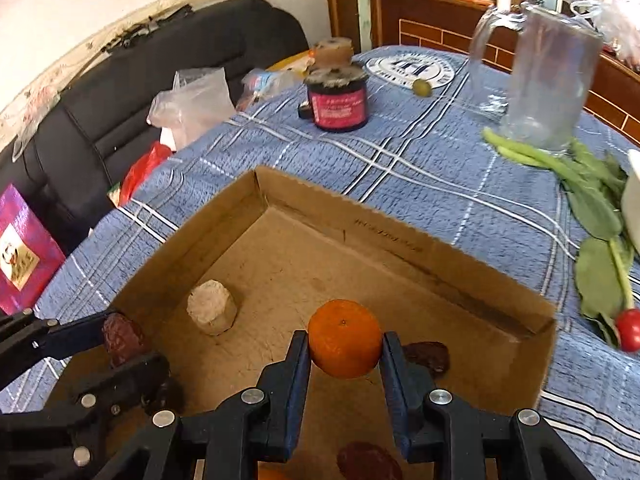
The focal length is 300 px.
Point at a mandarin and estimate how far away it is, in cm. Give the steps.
Position in the image: (344, 333)
Opposite edges: (344, 299), (344, 378)
Size in the image = 378 - 299 = 79 px
Physical size ≈ 3.1 cm
Distance from the camera = focal length * physical size / size in the image = 300 * 3.1 / 79 = 11.8 cm
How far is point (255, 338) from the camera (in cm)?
15.9
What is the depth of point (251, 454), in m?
0.061
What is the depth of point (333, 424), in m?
0.131
